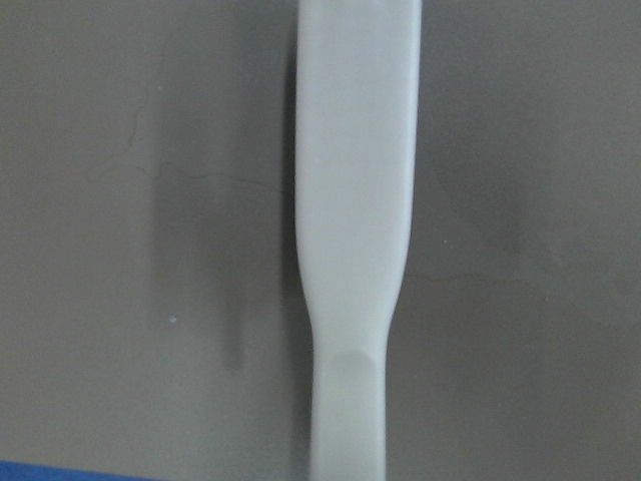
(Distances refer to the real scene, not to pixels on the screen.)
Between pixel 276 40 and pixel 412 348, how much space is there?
0.482 feet

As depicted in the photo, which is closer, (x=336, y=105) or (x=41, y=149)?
(x=336, y=105)

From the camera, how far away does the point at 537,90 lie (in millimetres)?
202

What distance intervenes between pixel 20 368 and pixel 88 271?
0.175 ft

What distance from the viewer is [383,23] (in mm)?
161

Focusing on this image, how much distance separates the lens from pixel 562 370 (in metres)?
0.210

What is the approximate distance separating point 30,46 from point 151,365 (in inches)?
5.79

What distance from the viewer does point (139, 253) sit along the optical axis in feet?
0.666

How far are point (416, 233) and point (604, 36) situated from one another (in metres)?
0.119

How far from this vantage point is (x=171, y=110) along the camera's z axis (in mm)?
200

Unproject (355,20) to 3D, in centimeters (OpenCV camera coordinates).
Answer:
(1.1, -7.5, 15.9)

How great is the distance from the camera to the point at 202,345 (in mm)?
206

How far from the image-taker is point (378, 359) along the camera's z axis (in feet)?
0.551

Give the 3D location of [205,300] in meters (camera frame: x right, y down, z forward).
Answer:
(-0.051, 0.027, 0.205)

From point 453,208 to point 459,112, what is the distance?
4.2cm

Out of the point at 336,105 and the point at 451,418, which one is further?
the point at 451,418

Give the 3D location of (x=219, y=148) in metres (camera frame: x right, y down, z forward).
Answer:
(-0.044, -0.039, 0.201)

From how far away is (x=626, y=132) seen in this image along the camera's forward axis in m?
0.204

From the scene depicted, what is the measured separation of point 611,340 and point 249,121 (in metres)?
0.189

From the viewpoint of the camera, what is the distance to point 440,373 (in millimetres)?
208

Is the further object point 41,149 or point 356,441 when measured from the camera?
point 41,149
